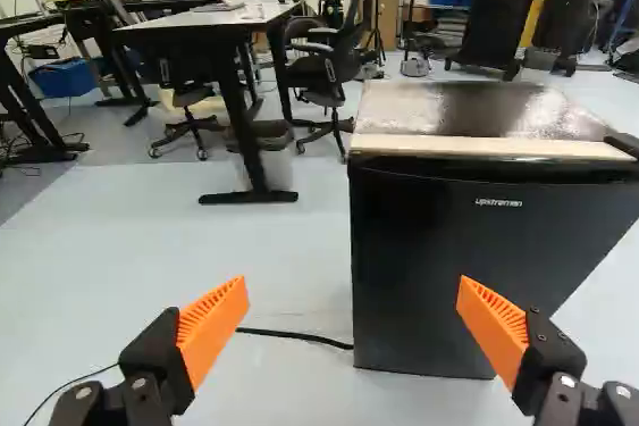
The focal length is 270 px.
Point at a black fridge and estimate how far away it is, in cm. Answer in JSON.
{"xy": [418, 243], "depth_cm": 49.3}
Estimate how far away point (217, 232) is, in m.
1.34
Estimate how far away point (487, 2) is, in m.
3.12
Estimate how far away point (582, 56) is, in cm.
444.8
